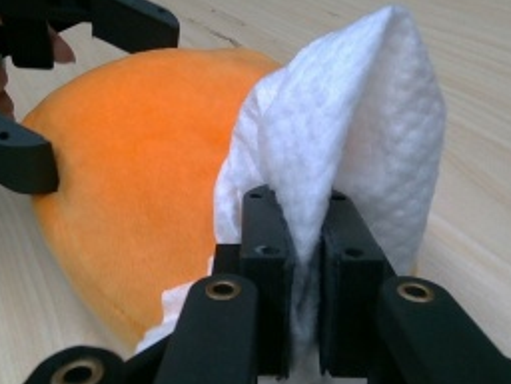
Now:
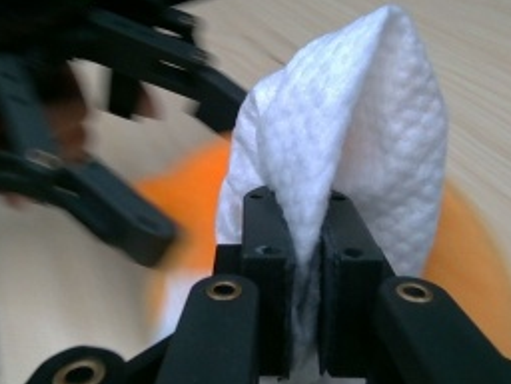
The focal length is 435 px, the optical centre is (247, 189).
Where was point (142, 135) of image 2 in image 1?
hidden
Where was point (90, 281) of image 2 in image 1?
[32, 269]
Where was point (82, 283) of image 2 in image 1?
[24, 272]
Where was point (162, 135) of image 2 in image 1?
hidden
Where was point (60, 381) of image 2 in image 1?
on the gripper
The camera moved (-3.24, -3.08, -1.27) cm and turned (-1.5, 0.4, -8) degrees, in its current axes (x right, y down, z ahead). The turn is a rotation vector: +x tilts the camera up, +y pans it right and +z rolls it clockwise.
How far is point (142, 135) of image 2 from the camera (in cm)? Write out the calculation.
In image 1: hidden, so can't triangulate
Depth by eye ≈ 32.9 cm
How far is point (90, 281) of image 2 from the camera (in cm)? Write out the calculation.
In image 1: (32, 269)
Lens distortion: small
Corrected for the turn = (32, 269) rotated by (1.5, -0.4, 8) degrees = (21, 227)
Shift in x = 21 - 90 = -69 px
Pixels from centre = 21 - 247 = -226 px
Depth = (focal length · move right - pixels from centre · move ahead) / shift = (435 · (-3.24) - (-226) · (-1.27)) / (-69) = (-1409.4 - 287.02) / (-69) = -1696.42 / (-69) = 24.6 cm
